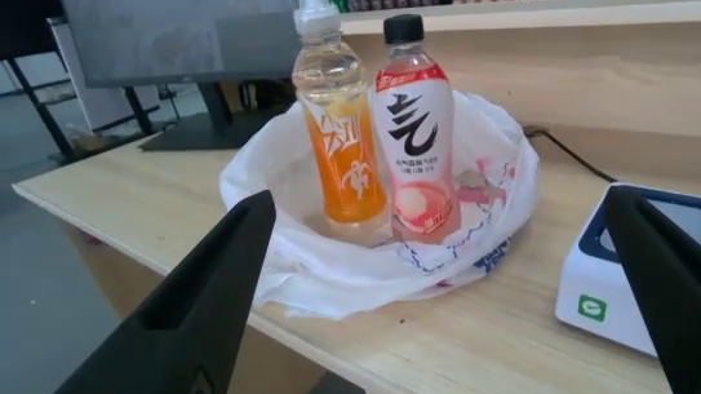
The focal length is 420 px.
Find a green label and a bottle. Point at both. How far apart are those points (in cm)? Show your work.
Green label: pixel (591, 309), depth ≈ 29.6 cm
Bottle: pixel (415, 96), depth ≈ 31.7 cm
Offset across the image ≈ 19.9 cm
Depth offset = 31.7 − 29.6 = 2.1 cm
Total distance = √(offset across the image² + depth offset²) = √(19.9² + 2.1²) = 20.0 cm
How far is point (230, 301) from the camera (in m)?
0.09
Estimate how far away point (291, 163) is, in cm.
45.1
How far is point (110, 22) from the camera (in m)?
0.75
